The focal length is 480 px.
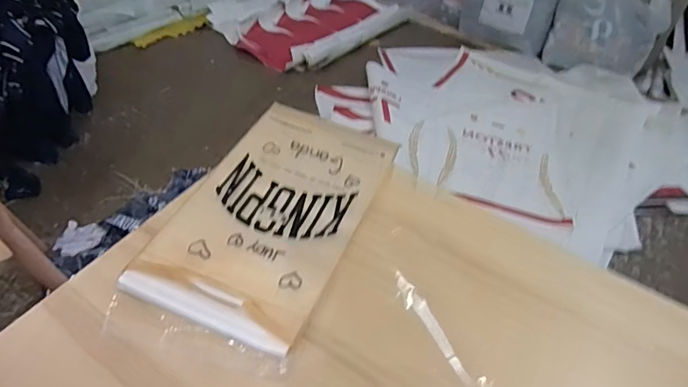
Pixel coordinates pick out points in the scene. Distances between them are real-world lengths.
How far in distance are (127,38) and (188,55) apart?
405 millimetres

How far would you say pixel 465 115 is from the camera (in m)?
2.190

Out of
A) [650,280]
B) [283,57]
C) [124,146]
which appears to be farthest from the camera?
[283,57]

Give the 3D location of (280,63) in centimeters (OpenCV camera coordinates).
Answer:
(-30.9, -63.2, 231.9)

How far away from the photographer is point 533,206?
178.5cm

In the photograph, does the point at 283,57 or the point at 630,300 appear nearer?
the point at 630,300

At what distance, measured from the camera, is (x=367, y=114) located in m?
2.080

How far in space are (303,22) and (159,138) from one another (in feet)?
4.378

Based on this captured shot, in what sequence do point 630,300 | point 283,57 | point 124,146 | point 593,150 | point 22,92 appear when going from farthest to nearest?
point 283,57 → point 593,150 → point 124,146 → point 22,92 → point 630,300

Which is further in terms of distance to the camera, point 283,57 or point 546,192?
point 283,57

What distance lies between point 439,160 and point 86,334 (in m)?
1.573

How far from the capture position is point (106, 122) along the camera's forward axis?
1.850m

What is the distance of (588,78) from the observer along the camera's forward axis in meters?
2.482

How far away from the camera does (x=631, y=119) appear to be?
2293mm

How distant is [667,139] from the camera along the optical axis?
222.0cm

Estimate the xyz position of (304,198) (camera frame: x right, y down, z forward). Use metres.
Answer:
(-0.057, 0.007, 0.686)

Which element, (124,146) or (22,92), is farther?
(124,146)

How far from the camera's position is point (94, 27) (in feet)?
7.530

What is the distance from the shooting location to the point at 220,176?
698 mm

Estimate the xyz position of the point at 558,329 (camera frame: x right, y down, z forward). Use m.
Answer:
(0.270, 0.171, 0.599)

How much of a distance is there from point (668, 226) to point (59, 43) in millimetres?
2264

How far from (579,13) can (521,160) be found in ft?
3.447

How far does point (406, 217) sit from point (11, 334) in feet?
1.603
